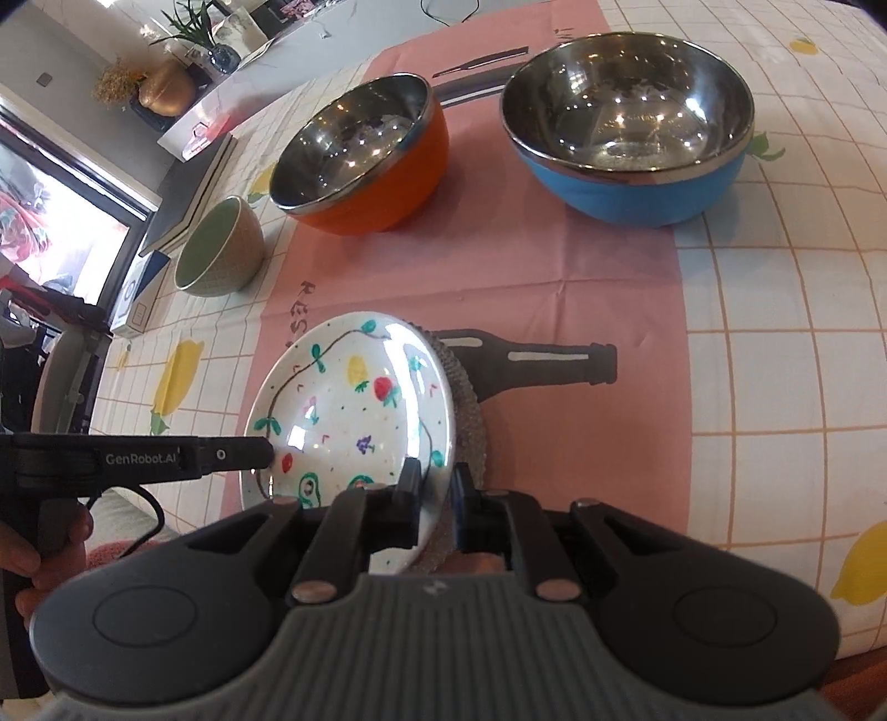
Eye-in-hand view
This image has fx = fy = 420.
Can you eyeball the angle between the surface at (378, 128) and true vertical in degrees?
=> ~65 degrees
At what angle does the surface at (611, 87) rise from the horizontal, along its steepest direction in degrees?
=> ~31 degrees
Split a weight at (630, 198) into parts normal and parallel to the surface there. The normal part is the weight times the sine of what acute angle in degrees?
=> ~12 degrees
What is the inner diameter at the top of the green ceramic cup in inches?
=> ~3.7 inches
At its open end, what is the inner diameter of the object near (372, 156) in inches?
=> ~4.6 inches
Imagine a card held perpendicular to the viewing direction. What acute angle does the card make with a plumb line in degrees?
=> ~56 degrees
